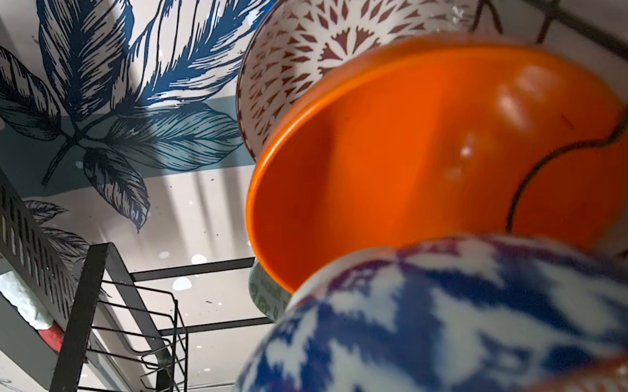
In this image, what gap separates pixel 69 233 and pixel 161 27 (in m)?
0.294

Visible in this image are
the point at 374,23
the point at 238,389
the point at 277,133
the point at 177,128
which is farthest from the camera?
the point at 177,128

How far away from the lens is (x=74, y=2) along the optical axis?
29.7cm

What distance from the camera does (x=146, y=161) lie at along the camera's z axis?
0.408m

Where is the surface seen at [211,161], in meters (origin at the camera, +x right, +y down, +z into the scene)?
(-0.119, -0.037, 0.427)

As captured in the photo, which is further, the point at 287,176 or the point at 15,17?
the point at 15,17

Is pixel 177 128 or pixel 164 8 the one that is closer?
pixel 164 8

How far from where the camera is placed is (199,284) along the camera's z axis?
1.838 ft

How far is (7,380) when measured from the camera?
62.6cm

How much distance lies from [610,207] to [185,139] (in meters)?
0.357

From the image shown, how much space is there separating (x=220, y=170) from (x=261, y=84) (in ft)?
0.882

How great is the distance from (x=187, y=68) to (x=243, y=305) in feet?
1.272

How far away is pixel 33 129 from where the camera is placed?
0.352m

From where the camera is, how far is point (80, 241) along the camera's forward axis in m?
0.462

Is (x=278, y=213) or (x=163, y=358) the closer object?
(x=278, y=213)

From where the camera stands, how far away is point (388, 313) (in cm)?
6.5

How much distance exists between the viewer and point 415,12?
186mm

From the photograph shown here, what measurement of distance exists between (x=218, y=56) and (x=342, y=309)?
0.334m

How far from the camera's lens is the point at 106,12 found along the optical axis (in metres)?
0.308

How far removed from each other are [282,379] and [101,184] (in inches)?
16.94

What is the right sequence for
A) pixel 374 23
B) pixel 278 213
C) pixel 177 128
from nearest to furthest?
pixel 278 213
pixel 374 23
pixel 177 128

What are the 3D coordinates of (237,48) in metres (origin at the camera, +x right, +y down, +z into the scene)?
(-0.074, -0.128, 0.355)

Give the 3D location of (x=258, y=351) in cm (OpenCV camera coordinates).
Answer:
(-1.2, 3.1, 7.7)
